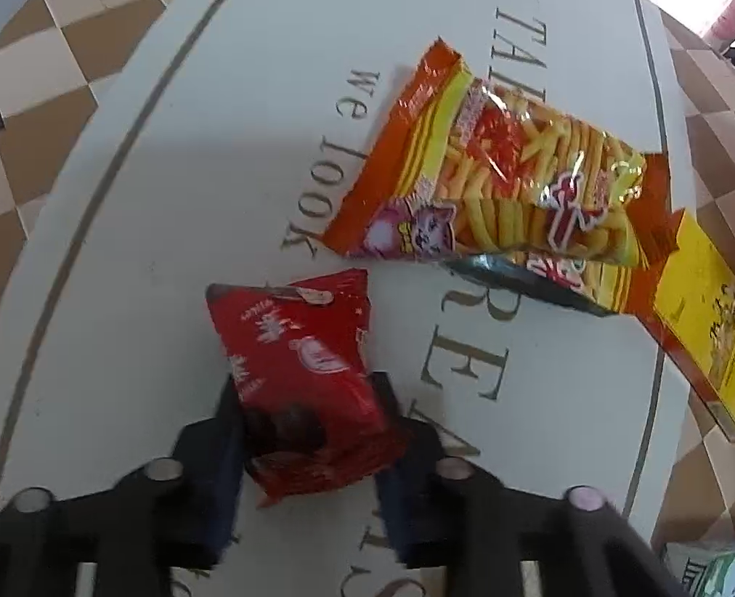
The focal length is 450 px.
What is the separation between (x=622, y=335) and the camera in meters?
0.15

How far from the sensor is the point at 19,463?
0.344 ft

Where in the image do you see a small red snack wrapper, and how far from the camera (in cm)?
(303, 364), 9.5 cm

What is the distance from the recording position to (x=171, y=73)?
141 millimetres

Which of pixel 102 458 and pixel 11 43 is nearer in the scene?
pixel 102 458

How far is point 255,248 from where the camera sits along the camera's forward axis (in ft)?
0.44

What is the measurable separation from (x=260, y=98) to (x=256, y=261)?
0.201 feet

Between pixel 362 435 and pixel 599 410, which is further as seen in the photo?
pixel 599 410

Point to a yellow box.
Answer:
(717, 314)

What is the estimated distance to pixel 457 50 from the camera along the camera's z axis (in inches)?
6.43

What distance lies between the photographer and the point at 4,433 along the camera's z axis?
106mm

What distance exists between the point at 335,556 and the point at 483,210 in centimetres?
10.7

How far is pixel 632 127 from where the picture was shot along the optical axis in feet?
0.56

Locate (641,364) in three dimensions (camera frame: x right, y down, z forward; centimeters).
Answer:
(10.6, 2.6, 14.7)

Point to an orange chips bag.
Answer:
(499, 176)

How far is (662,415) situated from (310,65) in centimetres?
19.3

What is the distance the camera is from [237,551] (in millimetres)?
113

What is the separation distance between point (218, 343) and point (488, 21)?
0.584 ft

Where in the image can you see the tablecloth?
[157, 125]

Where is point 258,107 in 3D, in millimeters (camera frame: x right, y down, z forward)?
(-37, -67, 143)
